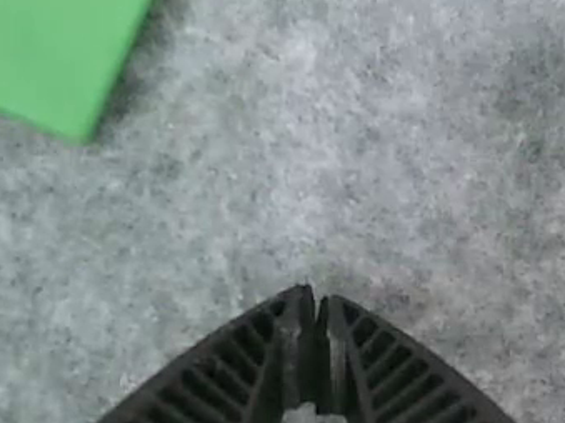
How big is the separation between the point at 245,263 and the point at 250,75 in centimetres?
3.2

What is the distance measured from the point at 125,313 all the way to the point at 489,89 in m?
0.07

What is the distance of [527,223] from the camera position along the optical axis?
13.8 cm

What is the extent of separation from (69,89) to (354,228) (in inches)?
2.03

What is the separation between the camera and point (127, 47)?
0.12 m

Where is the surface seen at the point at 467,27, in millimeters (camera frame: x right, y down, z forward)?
(34, -34, 135)

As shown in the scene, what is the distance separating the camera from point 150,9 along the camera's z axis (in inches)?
4.89

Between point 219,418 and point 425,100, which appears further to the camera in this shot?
point 425,100

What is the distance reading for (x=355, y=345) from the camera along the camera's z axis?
117mm

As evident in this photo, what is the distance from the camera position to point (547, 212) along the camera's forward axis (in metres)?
0.14

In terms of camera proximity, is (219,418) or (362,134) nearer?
(219,418)

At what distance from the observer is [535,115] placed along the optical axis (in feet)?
0.45

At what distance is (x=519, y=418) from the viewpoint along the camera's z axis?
0.14 metres

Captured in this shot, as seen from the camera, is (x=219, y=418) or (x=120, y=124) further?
(x=120, y=124)

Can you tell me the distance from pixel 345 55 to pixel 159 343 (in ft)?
0.19

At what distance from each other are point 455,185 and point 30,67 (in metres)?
0.07

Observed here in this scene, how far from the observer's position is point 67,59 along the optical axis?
0.11m

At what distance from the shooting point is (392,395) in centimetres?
10.7

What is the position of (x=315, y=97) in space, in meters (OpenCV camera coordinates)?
(0.006, -0.020, 0.130)

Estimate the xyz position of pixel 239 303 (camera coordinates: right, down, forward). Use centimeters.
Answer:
(-0.7, 1.6, 13.0)

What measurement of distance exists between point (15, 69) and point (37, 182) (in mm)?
19
